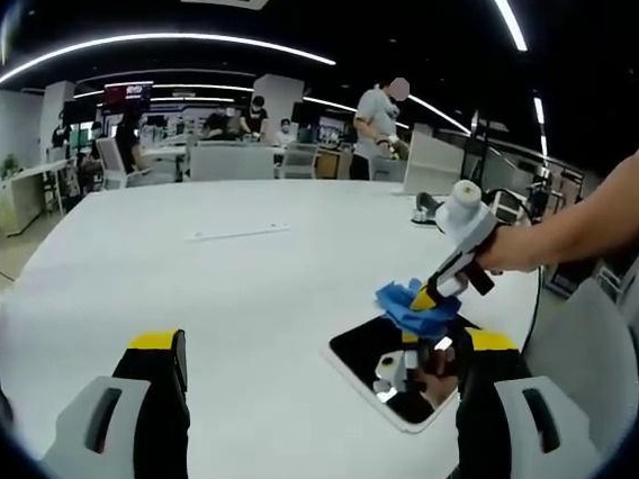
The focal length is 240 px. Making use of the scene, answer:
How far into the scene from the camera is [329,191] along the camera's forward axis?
1164mm

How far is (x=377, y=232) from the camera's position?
706 millimetres

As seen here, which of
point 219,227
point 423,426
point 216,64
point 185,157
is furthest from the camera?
point 216,64

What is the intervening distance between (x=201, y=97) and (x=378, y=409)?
18.400 feet

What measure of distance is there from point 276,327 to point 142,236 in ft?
1.460

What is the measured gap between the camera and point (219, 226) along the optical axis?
1.964ft

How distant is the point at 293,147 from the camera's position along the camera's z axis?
107.09 inches

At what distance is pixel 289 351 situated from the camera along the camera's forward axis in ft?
0.886

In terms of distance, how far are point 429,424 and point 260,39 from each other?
4.361 metres

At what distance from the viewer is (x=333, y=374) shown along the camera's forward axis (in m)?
0.244

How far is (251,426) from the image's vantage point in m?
0.169

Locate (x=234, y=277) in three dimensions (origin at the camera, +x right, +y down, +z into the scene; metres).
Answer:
(-0.151, 0.068, 0.403)

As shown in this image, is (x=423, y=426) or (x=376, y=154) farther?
(x=376, y=154)

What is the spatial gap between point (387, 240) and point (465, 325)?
363 millimetres

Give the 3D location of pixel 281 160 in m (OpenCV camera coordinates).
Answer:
(-0.469, -0.984, 2.823)

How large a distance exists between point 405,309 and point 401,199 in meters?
0.958

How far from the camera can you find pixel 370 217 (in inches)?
33.14

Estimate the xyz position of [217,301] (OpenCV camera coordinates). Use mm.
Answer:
(-156, 96, 334)

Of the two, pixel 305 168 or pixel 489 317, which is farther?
pixel 305 168

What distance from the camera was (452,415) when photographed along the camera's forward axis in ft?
0.602

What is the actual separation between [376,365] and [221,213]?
0.630 meters

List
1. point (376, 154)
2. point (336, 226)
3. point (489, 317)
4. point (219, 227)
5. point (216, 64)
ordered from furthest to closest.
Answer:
point (216, 64)
point (376, 154)
point (336, 226)
point (219, 227)
point (489, 317)

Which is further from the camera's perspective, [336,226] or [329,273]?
[336,226]
